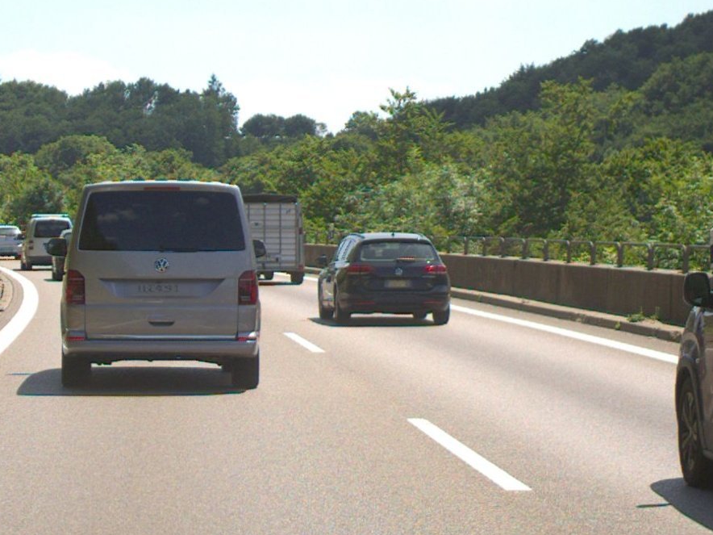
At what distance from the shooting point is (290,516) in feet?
48.2

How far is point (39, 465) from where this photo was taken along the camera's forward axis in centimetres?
1752

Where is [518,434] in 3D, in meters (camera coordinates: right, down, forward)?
(1.21, 1.24, 20.73)

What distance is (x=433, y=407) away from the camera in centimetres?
2376

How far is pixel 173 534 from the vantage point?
45.0 feet

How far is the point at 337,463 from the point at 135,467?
4.39 ft

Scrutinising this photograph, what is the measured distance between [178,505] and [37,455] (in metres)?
3.25

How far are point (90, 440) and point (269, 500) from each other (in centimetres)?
445

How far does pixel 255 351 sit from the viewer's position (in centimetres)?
2468

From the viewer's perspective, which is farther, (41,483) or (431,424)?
(431,424)

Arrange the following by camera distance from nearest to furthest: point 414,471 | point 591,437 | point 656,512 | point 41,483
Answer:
point 656,512 → point 41,483 → point 414,471 → point 591,437

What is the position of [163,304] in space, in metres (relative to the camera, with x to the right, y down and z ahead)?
(-1.72, 0.33, 24.64)

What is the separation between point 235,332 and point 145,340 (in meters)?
0.82

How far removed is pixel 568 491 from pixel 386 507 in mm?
1576

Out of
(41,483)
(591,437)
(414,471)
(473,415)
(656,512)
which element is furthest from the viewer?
(473,415)

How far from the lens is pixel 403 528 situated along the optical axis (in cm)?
1418

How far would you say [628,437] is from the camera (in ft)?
67.3

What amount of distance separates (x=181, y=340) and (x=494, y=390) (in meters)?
3.41

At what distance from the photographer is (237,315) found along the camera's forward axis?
2471 cm

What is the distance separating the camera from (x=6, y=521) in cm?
1412

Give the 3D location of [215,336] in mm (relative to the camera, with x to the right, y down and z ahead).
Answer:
(-1254, 611, 24624)

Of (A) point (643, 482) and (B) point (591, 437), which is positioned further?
(B) point (591, 437)

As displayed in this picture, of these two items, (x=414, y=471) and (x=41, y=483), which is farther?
(x=414, y=471)
